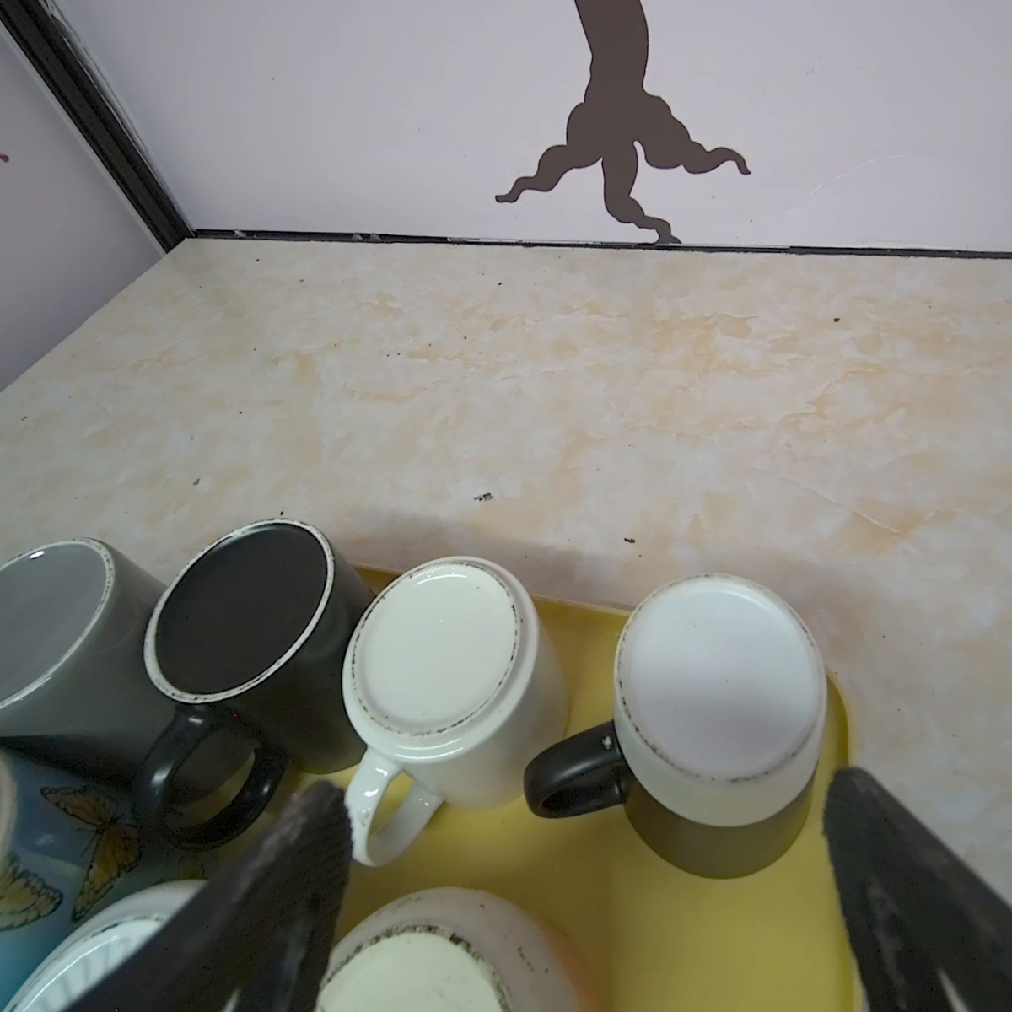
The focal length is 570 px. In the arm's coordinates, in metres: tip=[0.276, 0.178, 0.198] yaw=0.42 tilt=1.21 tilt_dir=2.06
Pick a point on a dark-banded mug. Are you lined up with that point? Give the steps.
Dark-banded mug: at (719, 701)
Where the gripper would land if lowered straight down: (651, 936)
Offset right in the image: about 0.032 m
Offset up in the image: about 0.046 m
Image right, in the arm's axes = (cos(yaw), sin(yaw)) = (cos(0.42), sin(0.42)) = (0.913, 0.408)
Image up, in the arm's axes = (-sin(yaw), cos(yaw)) = (-0.408, 0.913)
Move = offset right * image right + offset up * image up = 0.032 * (0.913, 0.408) + 0.046 * (-0.408, 0.913) = (0.010, 0.055) m
New position = tip + move = (0.276, 0.178) + (0.010, 0.055) = (0.286, 0.233) m
Length of the move = sqrt(0.010^2 + 0.055^2) = 0.056 m
Lined up (within 0.02 m)? 0.056 >= 0.02, so no
